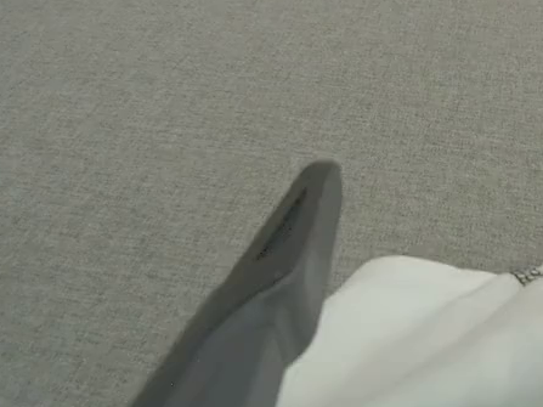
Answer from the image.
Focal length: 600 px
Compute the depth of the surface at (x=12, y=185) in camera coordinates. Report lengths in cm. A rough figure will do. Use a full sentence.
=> The surface at (x=12, y=185) lies at roughly 25 cm from the camera.
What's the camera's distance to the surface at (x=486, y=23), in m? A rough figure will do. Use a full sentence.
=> Along the camera's viewing axis, the surface at (x=486, y=23) is 0.28 m out.
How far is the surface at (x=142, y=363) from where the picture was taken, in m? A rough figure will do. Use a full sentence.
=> The surface at (x=142, y=363) lies at roughly 0.19 m from the camera.
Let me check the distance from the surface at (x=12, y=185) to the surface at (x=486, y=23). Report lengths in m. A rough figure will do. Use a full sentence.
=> Taking depth into account, the surface at (x=12, y=185) and the surface at (x=486, y=23) are 0.22 m apart.
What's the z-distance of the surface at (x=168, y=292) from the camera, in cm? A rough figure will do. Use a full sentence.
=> The surface at (x=168, y=292) appears at a camera distance of 20 cm.
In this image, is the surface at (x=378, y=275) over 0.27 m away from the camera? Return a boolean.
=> false
